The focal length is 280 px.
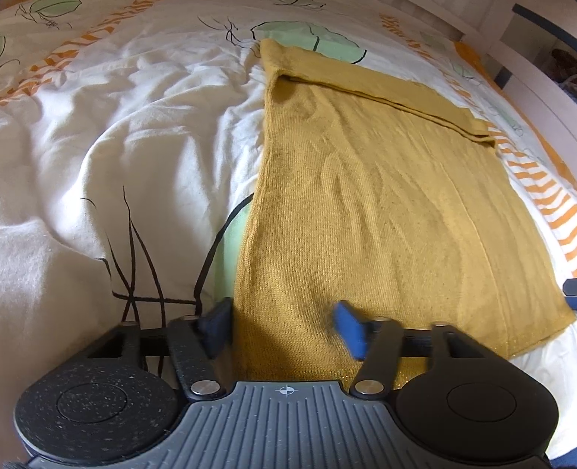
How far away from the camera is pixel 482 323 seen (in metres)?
0.16

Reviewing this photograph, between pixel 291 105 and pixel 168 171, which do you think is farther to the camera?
pixel 291 105

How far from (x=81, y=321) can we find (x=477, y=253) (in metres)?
0.27

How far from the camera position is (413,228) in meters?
0.19

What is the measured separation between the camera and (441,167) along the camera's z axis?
0.850 feet

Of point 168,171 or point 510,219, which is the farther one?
point 510,219

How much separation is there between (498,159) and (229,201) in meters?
0.43

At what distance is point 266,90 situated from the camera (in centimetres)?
24.9

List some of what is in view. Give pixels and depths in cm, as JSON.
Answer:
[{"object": "rumpled white duvet", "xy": [148, 117], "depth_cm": 16.8}]

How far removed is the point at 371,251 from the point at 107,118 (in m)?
0.23

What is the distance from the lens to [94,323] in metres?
0.09

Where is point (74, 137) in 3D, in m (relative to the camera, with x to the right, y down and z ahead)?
(-0.156, -0.073, 0.149)

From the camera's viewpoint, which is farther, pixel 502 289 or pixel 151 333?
pixel 502 289

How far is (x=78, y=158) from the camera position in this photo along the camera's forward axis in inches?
5.61

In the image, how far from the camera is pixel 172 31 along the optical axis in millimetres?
325

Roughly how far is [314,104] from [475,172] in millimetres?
212

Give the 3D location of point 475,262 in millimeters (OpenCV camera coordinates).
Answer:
(153, 22, 188)

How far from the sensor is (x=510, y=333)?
0.522 ft
